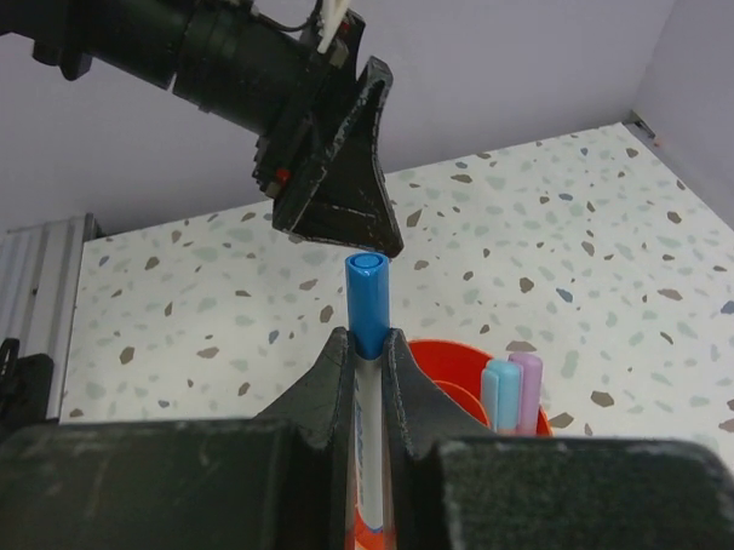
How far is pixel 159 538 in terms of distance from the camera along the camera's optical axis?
0.030 meters

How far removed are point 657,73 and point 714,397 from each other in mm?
431

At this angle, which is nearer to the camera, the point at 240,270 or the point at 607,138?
the point at 240,270

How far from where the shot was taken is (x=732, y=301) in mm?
451

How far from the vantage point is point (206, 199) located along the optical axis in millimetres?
600

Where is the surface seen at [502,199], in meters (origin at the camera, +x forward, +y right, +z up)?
(0.556, 0.158, 0.088)

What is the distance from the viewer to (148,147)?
1.745 feet

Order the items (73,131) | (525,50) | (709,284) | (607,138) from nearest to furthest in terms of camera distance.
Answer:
1. (709,284)
2. (73,131)
3. (525,50)
4. (607,138)

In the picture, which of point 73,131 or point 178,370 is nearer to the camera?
point 178,370

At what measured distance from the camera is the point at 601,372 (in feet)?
1.359

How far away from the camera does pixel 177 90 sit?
0.813 feet

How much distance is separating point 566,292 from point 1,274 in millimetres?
602

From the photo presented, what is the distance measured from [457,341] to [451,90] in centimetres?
31.2

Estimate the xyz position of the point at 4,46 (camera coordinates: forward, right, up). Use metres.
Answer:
(0.428, -0.323, 0.203)

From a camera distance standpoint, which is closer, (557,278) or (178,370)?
(178,370)

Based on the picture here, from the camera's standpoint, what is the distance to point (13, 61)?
43.7 centimetres

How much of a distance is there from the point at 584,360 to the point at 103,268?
50.5 centimetres

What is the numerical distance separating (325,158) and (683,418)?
1.195 feet

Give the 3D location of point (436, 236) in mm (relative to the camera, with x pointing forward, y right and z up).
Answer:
(526, 77, 42)

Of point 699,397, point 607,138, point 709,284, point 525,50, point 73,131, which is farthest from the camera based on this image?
point 607,138

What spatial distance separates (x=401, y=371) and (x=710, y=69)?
0.627m

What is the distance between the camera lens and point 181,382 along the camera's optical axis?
43.4 cm

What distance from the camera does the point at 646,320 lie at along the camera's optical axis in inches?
17.50
